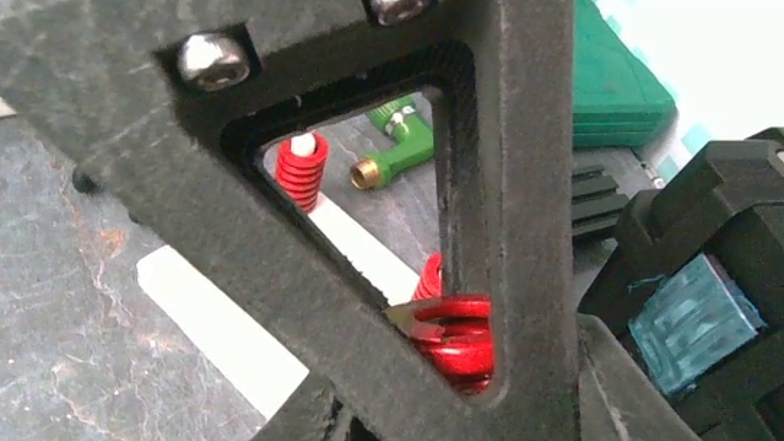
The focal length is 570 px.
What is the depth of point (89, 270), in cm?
31.9
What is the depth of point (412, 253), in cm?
39.5
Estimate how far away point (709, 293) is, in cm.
27.3
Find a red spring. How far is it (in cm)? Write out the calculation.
Location: (300, 173)
Edge pixels: (276, 165), (322, 175)
Size in the image = sqrt((322 - 276)^2 + (175 - 165)^2) = 47 px
Actual size ≈ 2.9 cm
Distance from the camera = focal length * actual size / size in the image = 570 * 2.9 / 47 = 35.2 cm
